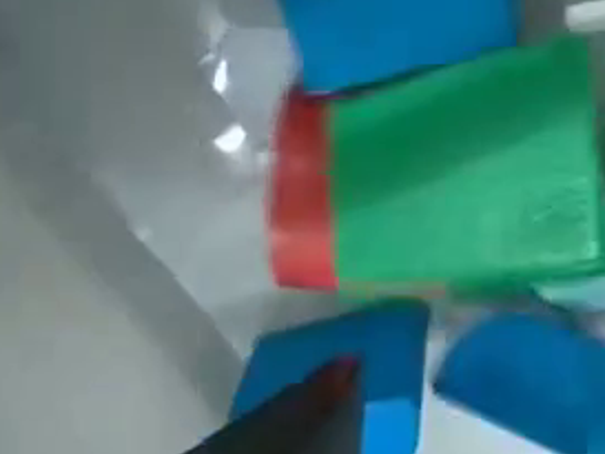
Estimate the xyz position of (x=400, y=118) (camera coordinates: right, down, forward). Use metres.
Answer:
(0.014, -0.015, 0.101)

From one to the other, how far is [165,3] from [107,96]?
2.1 centimetres

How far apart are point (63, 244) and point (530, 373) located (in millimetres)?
88

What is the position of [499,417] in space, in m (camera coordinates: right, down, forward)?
(0.037, 0.036, 0.129)

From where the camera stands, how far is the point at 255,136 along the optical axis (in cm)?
13.5

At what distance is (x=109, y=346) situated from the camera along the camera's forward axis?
14.0cm

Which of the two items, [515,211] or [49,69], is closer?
[515,211]

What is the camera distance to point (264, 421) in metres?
0.08

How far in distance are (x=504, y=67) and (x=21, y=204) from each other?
3.32 inches

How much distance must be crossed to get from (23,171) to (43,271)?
0.02 m

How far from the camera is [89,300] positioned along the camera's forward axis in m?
0.14

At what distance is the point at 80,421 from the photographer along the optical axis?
0.426 ft

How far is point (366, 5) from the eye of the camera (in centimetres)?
9.8

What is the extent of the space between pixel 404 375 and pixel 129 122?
68 millimetres

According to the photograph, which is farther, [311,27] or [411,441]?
[411,441]

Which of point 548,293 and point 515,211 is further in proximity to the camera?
point 548,293

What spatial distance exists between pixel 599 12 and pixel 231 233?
0.08 m

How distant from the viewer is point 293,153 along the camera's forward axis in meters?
0.11

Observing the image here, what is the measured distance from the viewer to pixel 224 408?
161 millimetres

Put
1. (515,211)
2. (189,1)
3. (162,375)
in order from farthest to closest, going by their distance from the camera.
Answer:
(162,375) → (189,1) → (515,211)

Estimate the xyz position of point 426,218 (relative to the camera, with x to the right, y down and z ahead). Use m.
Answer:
(0.017, -0.001, 0.099)

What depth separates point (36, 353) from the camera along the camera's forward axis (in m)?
0.13

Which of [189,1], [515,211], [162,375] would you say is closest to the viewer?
[515,211]
